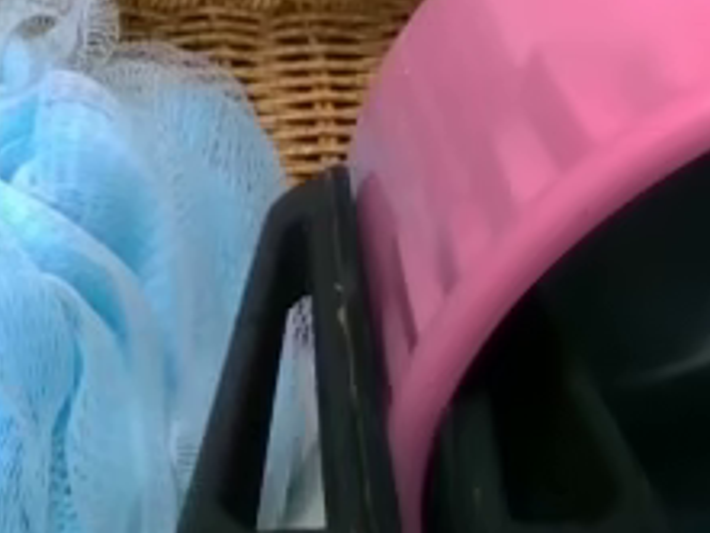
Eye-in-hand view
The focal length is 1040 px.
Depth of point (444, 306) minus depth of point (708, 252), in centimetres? -5.2 centimetres
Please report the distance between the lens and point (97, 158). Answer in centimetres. 15.3 centimetres
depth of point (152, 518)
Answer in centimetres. 14.9 centimetres
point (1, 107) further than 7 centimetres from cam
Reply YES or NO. YES
